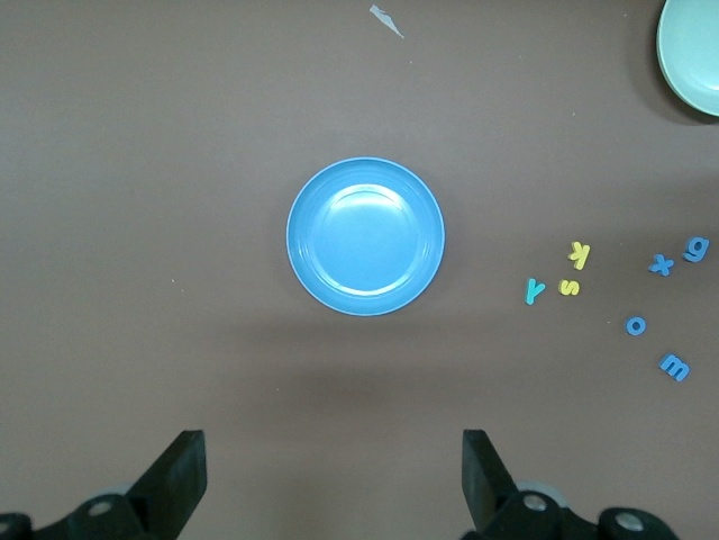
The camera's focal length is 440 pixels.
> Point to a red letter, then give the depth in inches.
The camera can't see the red letter from here.
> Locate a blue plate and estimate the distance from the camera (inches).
[365, 236], 22.0 inches
